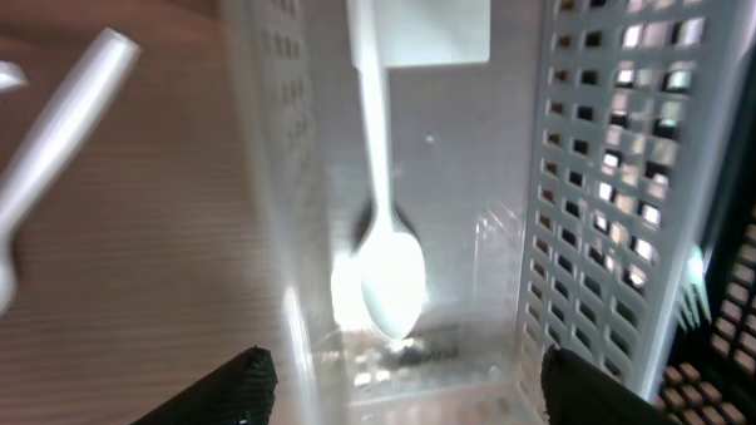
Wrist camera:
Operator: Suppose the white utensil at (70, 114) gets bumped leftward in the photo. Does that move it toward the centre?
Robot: no
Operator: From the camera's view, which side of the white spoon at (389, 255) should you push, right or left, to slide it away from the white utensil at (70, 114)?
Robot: left
